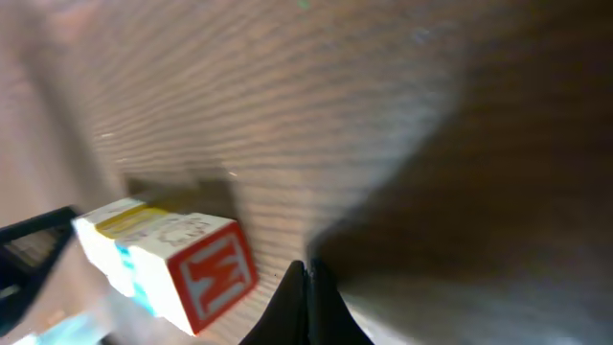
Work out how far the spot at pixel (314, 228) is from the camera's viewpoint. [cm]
8.9 cm
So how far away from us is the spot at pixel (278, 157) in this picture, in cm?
8.9 cm
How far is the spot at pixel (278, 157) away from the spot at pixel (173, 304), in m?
0.062 m
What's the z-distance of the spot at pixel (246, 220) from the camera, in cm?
11.2 cm
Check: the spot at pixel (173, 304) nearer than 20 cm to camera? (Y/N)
Y
